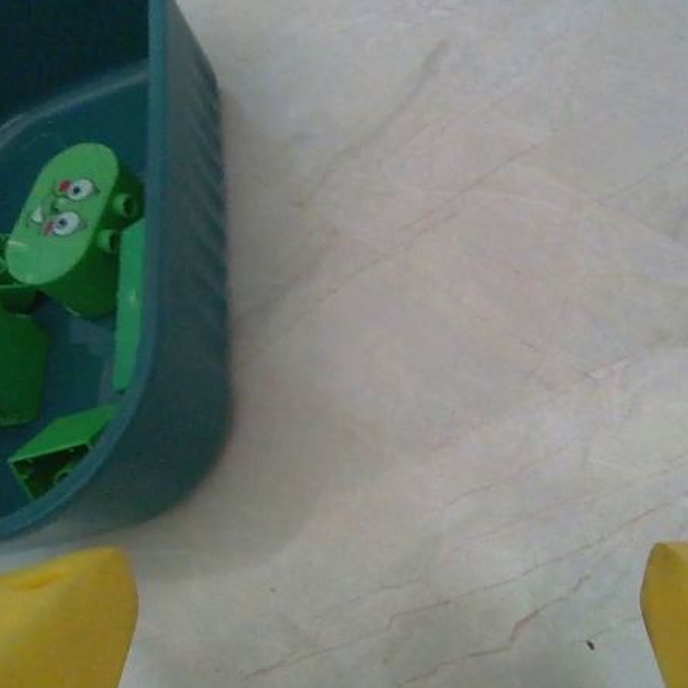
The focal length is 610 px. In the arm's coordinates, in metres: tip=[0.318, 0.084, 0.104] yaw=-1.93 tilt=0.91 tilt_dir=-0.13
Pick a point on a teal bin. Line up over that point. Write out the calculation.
Teal bin: pixel (13, 66)
Where the gripper would land: (477, 597)
Gap right in the image ≈ -0.195 m
Gap up in the image ≈ 0.232 m
Image right, in the arm's axes = (cos(yaw), sin(yaw)) = (cos(-1.93), sin(-1.93)) = (-0.352, -0.936)
Image up, in the arm's axes = (-sin(yaw), cos(yaw)) = (0.936, -0.352)
Move = gap right × image right + gap up × image up = -0.195 × (-0.352, -0.936) + 0.232 × (0.936, -0.352) = (0.286, 0.101) m
Goal = tip + move = (0.318, 0.084) + (0.286, 0.101) = (0.604, 0.185) m
Distance to move = √(0.286² + 0.101²) = 0.303 m
Lined up before moving (within 0.02 m)? 0.303 ≥ 0.02, so no
